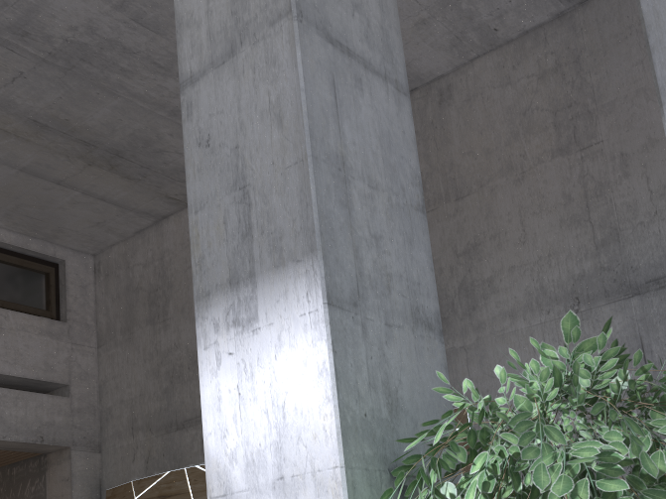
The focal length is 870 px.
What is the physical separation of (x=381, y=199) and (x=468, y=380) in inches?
25.5

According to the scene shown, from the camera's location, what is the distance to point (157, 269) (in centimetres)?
765

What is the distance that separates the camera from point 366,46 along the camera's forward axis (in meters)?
2.42

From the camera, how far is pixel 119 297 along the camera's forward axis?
7.89 meters

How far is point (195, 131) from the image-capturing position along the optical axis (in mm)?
2304

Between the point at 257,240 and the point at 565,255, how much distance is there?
3.60m

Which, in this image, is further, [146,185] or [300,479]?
[146,185]

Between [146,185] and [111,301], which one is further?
[111,301]

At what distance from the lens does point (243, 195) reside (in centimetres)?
213

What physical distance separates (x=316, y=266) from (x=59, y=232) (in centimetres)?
630

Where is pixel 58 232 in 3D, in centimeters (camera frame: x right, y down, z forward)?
(-243, -15, 776)

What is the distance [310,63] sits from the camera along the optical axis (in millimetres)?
2154

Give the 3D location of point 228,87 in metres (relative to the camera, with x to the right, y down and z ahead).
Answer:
(-0.26, -0.40, 2.26)

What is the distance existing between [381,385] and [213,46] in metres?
0.99

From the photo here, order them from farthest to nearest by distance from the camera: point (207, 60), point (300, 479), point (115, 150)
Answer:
point (115, 150) > point (207, 60) > point (300, 479)

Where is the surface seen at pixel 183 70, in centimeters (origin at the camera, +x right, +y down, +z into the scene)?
(-40, -46, 239)

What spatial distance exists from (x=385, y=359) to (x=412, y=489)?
0.40 meters

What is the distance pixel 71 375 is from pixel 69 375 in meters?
0.02

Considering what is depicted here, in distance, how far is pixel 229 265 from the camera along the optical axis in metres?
2.10

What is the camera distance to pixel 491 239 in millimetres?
5649

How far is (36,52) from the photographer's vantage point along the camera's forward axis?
5.51 m

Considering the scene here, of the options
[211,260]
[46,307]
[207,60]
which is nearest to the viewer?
[211,260]

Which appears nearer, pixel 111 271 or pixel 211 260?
pixel 211 260
